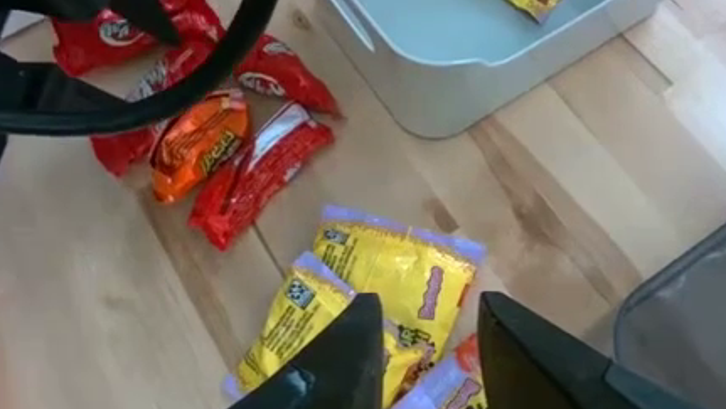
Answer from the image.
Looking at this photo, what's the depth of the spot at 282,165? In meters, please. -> around 0.278 m
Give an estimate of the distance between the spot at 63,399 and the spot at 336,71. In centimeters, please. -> around 21.4 cm
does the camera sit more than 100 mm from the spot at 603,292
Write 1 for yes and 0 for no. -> 1
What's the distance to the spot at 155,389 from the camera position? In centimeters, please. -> around 25.8 cm
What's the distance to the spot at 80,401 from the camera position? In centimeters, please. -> around 25.8 cm
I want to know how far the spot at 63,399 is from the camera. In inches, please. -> around 10.2 in
